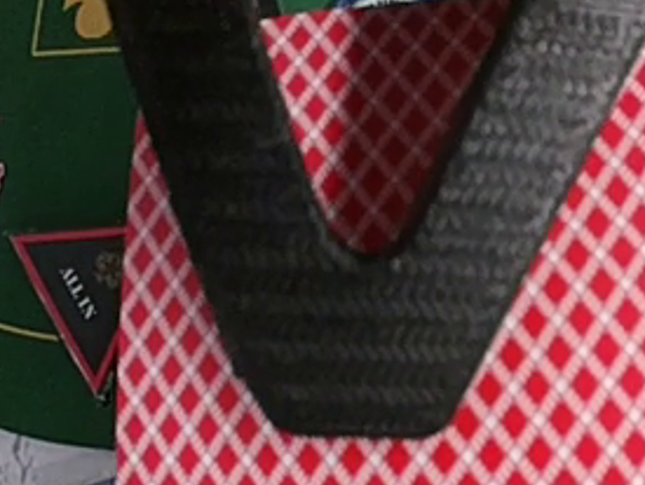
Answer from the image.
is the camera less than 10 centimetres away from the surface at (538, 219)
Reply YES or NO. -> YES
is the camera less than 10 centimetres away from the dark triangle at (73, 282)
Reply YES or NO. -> NO
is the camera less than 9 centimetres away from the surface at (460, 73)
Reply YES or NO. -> YES
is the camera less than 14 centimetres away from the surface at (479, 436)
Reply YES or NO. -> YES
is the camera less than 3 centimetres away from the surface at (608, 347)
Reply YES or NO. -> NO
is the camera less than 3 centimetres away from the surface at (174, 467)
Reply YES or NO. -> NO
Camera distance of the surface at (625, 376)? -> About 5.8 centimetres
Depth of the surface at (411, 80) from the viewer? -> About 6.5 centimetres
